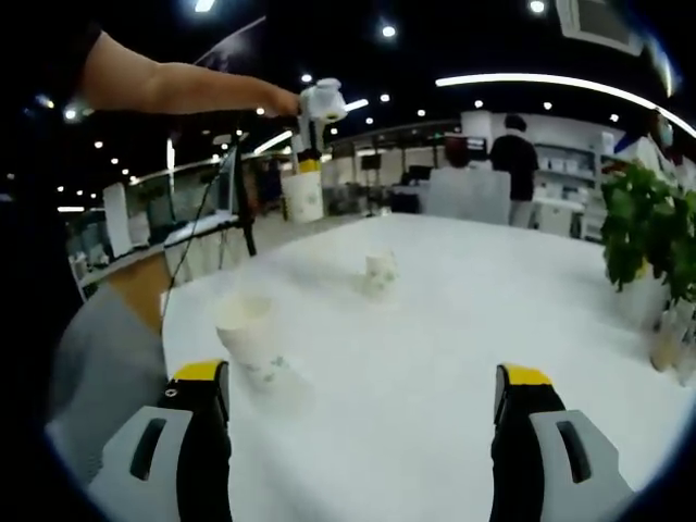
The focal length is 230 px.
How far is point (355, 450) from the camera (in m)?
0.16
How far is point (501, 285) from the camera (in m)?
0.42
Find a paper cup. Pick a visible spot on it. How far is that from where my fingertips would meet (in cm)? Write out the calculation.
Where the fingertips would meet: pixel (377, 358), depth ≈ 12.8 cm
Paper cup: pixel (302, 198), depth ≈ 36.0 cm
Ahead = object depth - fingertip depth = 36.0 - 12.8 = 23.2 cm
Right of the fingertips ≈ -10.3 cm
Down from the fingertips ≈ -16.4 cm
Total distance = sqrt(ahead^2 + right^2 + down^2) = sqrt(23.2^2 + (-10.3)^2 + (-16.4)^2) = 30.2 cm
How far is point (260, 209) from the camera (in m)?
5.31
